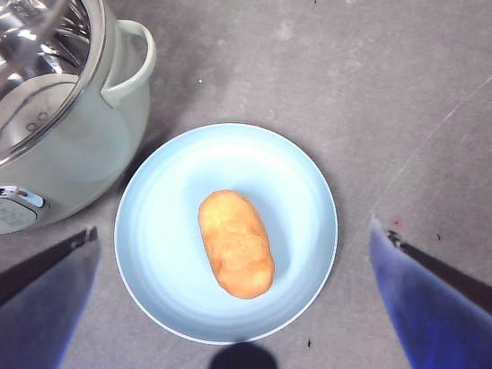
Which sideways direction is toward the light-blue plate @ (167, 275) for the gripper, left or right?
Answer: left
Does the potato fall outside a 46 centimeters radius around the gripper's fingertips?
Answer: nope
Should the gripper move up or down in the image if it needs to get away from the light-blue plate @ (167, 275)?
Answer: up
